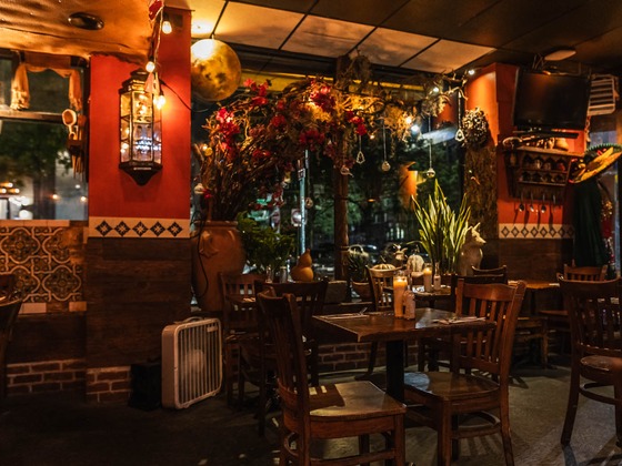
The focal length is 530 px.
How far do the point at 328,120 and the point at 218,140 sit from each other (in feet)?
3.58

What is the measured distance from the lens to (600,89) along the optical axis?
6077 mm

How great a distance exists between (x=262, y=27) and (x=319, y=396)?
154 inches

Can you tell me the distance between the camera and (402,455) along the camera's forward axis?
2.24m

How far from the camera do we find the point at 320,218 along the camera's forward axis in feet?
22.1

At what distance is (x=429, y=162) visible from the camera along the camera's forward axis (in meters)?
7.70

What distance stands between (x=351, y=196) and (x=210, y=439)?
4303mm

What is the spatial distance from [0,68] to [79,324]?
3178 millimetres

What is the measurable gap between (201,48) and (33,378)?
127 inches

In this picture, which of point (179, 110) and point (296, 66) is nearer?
point (179, 110)

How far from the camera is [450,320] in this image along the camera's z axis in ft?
9.05

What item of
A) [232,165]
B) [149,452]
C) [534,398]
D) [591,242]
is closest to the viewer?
[149,452]

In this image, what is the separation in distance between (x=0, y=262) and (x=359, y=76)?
384 centimetres

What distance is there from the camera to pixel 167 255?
4576 mm

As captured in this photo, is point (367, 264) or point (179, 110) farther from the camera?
point (367, 264)

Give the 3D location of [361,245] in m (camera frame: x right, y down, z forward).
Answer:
(0.59, 0.15, 6.17)

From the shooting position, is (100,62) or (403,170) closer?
(100,62)

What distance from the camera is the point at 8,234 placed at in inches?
180

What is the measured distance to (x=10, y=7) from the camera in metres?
3.22

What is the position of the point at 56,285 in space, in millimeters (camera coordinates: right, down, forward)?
(-2238, 464, 4691)

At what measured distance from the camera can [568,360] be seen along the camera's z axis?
5614mm

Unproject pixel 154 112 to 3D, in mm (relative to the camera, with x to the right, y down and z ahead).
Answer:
(-1277, -987, 4358)

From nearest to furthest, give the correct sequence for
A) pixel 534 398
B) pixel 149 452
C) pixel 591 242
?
pixel 149 452, pixel 534 398, pixel 591 242
